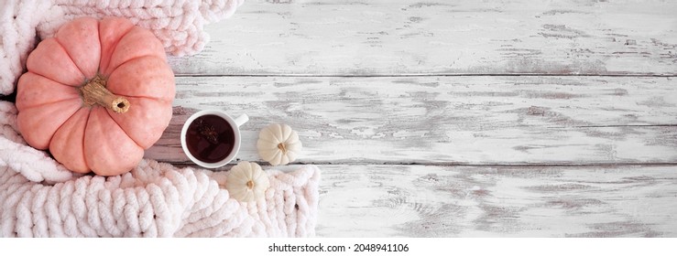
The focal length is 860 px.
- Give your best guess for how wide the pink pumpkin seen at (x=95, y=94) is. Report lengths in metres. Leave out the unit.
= 0.23
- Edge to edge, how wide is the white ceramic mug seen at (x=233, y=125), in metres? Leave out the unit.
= 0.09
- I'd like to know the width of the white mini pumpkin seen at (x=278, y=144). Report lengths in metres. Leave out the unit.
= 0.07
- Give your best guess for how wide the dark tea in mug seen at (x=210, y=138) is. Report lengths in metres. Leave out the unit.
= 0.07
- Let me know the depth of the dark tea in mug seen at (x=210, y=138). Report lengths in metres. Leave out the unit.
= 1.29
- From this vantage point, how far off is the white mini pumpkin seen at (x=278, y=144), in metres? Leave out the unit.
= 1.30
